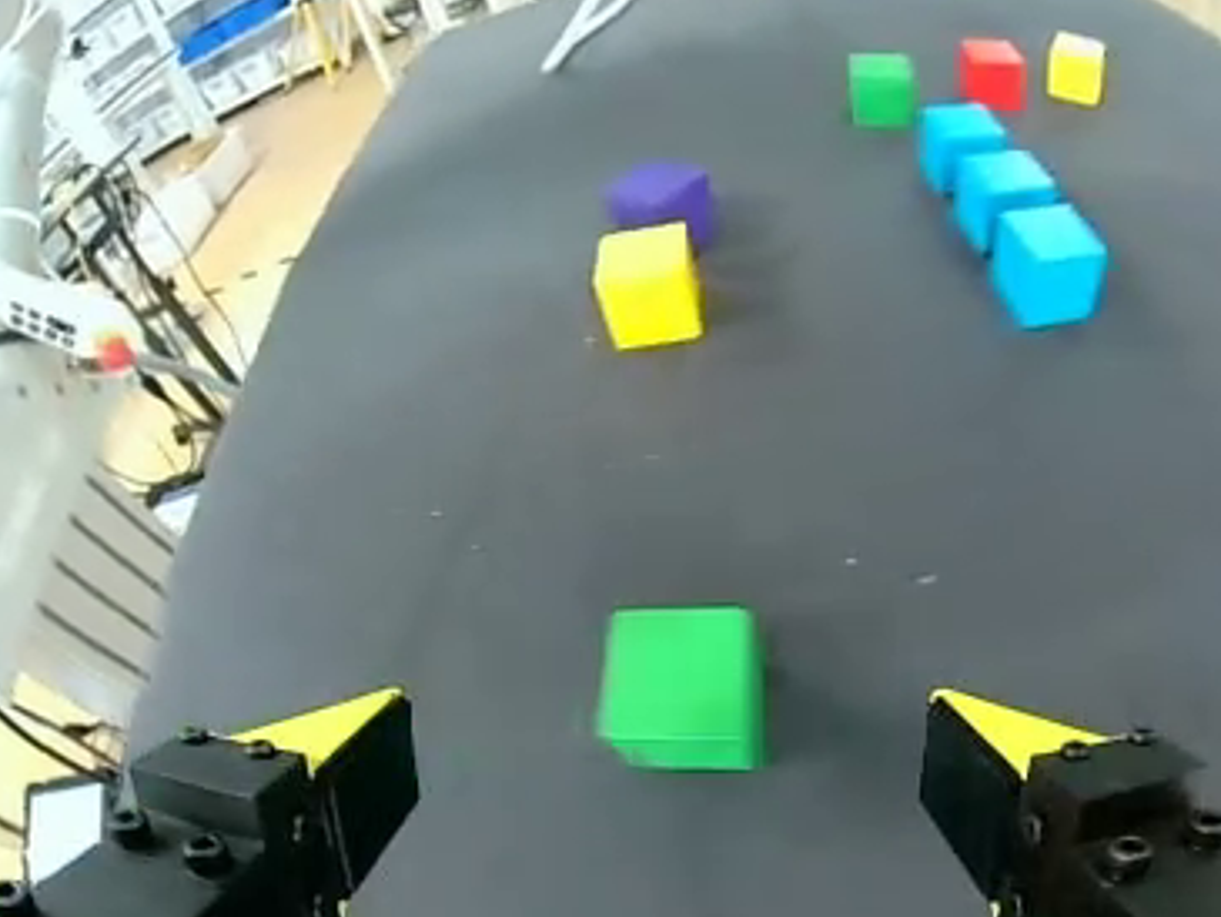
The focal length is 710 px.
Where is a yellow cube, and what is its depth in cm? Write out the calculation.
Pixel: (647, 286)
Edge pixels: (637, 232), (655, 344)
Size in pixels = sqrt((655 - 637)^2 + (344 - 232)^2) = 113 px
Physical size: about 4.0 cm
Depth = focal length * physical size / size in pixels = 710 * 4.0 / 113 = 25.1 cm
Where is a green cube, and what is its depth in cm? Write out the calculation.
Pixel: (684, 664)
Edge pixels: (603, 689), (761, 689)
Size in pixels = 761 - 603 = 158 px
Physical size: about 3.3 cm
Depth = focal length * physical size / size in pixels = 710 * 3.3 / 158 = 14.8 cm
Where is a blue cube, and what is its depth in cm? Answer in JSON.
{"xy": [1048, 252], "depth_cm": 20.2}
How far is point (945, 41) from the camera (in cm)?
38.9
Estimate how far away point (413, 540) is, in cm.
21.6
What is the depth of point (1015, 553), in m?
0.175
